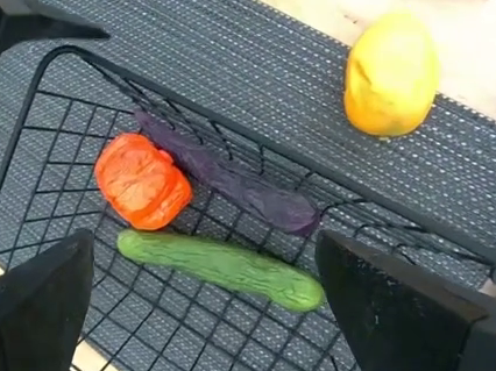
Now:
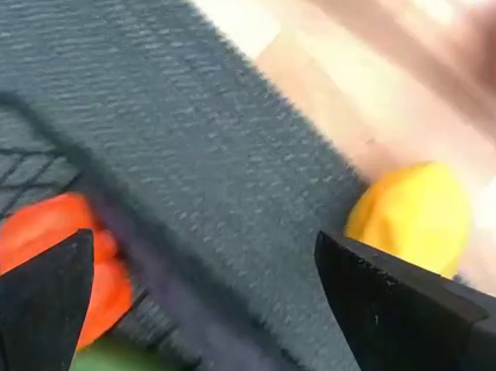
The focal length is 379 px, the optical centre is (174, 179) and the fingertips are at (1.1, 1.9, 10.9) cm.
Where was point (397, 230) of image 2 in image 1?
[367, 68]
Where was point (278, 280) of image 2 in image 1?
[308, 151]
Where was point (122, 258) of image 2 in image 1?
[177, 166]
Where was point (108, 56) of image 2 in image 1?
[152, 24]
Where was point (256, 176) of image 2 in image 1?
[272, 74]
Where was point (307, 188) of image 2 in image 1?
[313, 72]
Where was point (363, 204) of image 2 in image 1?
[348, 64]
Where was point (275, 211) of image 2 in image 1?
[293, 96]
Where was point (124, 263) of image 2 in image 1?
[178, 168]
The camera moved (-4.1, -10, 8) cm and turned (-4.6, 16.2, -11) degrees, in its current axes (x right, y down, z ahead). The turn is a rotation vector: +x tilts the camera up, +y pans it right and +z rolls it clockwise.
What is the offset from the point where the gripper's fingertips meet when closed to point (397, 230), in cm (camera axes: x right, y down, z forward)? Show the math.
Match in image 1: (367, 68)
Lens distortion: small
With the camera's turn undone = (367, 68) rotated by (4.6, -16.2, 11) degrees = (268, 74)
Parallax in y = 74 - 230 = -156 px
Pixels from centre = 74 - 179 = -105 px
Depth = (focal length · move down - pixels from centre · move ahead) / parallax = (379 · (-10) - (-105) · 8) / (-156) = (-3790 - (-840)) / (-156) = -2950 / (-156) = 18.9 cm
Right of the camera ≈ 11.3 cm
Down from the camera ≈ 2.6 cm
Offset = (right, down, depth) - fingertips = (11.3, 2.6, 18.9) - (1.1, 1.9, 10.9) = (10.2, 0.7, 8.0) cm
Would the fingertips close on that exact spot? no
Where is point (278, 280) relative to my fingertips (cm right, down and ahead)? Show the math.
Match in image 1: (308, 151)
Lens distortion: small
With the camera's turn undone = (308, 151) rotated by (4.6, -16.2, 11) degrees = (202, 138)
Parallax in y = 138 - 280 = -142 px
Pixels from centre = 138 - 179 = -41 px
Depth = (focal length · move down - pixels from centre · move ahead) / parallax = (379 · (-10) - (-41) · 8) / (-142) = (-3790 - (-328)) / (-142) = -3462 / (-142) = 24.4 cm
Right of the camera = (x - centre x) · depth / focal length = (278 - 174) · 24.4 / 379 = 6.7 cm
Down from the camera = (y - centre y) · depth / focal length = (280 - 179) · 24.4 / 379 = 6.5 cm
Offset = (right, down, depth) - fingertips = (6.7, 6.5, 24.4) - (1.1, 1.9, 10.9) = (5.6, 4.6, 13.5) cm
Would the fingertips close on that exact spot? no
